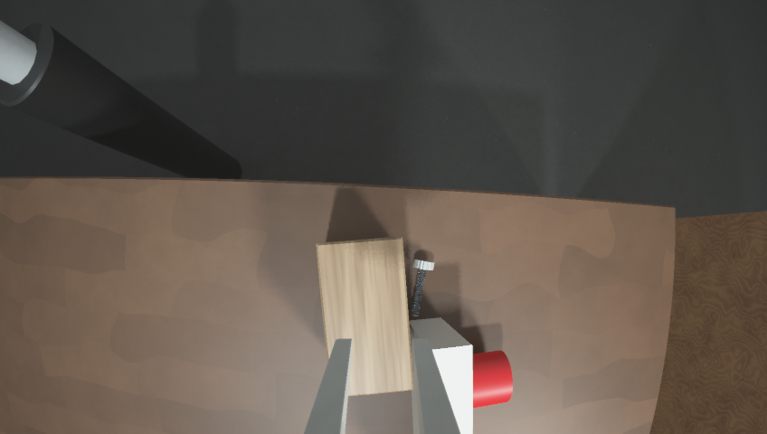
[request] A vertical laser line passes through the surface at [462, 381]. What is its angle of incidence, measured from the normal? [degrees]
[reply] 0°
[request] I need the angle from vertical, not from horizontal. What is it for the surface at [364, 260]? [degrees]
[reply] 90°
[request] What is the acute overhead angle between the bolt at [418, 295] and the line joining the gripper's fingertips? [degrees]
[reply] 80°
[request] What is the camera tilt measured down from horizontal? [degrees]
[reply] 85°
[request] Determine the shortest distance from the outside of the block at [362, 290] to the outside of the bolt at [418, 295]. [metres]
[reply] 0.009 m
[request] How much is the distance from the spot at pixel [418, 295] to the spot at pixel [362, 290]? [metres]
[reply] 0.074 m
